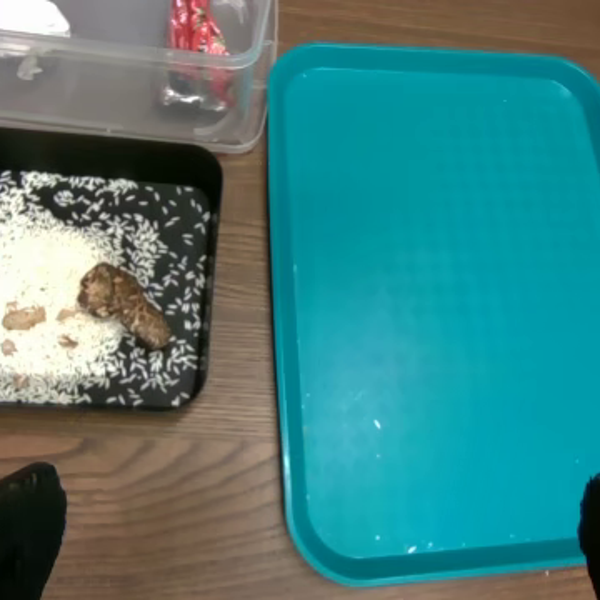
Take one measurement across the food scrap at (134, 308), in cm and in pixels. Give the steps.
True span ≈ 6.5 cm
Opposite edges: (81, 277), (169, 329)
Span in pixels = √((169 - 81)² + (329 - 277)²) = 102 px
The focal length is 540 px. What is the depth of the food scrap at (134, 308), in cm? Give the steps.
Distance from the camera = focal length · true span / span in pixels = 540 · 6.5 / 102 = 34.4 cm
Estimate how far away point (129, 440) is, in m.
0.346
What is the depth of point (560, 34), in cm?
52.0
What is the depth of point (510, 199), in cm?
44.6
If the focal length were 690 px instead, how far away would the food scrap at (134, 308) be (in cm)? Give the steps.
Distance from the camera = focal length · true span / span in pixels = 690 · 6.5 / 102 = 44.0 cm
